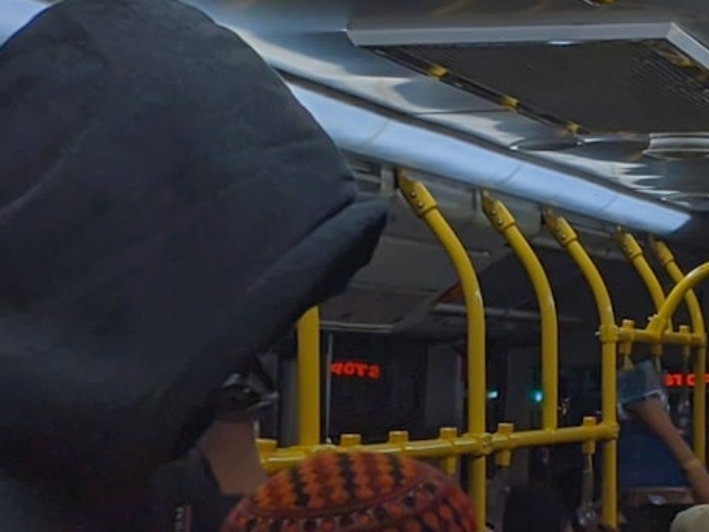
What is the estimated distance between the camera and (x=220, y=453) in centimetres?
179

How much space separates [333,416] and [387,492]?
8.37 metres

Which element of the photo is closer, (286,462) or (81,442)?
(81,442)

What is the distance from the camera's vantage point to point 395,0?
4734mm

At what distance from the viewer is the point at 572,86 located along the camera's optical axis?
4.32 metres

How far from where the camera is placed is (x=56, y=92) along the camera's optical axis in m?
1.41

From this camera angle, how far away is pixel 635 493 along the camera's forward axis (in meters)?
8.51

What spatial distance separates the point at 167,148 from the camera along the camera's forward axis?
1404mm

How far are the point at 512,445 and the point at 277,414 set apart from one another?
2.57 m

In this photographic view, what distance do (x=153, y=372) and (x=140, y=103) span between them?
0.67 ft

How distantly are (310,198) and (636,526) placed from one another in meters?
7.14

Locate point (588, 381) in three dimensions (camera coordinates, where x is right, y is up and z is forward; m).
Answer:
(1.45, -0.72, 11.79)

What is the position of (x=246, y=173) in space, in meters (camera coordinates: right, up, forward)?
(-0.08, 0.07, 1.42)

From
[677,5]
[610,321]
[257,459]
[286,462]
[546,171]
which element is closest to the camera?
[257,459]

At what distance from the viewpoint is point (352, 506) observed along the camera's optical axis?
1501mm

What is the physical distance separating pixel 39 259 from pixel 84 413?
0.42 ft

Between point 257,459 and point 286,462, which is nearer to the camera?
point 257,459

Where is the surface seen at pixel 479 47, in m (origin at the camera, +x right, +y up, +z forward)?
(0.27, 0.47, 4.09)

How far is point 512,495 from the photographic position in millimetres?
6455

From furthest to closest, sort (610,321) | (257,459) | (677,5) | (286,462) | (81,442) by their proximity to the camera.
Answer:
(610,321) > (677,5) > (286,462) > (257,459) > (81,442)

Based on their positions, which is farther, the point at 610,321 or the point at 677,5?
the point at 610,321

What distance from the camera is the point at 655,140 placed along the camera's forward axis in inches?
270

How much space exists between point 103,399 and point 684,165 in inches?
259
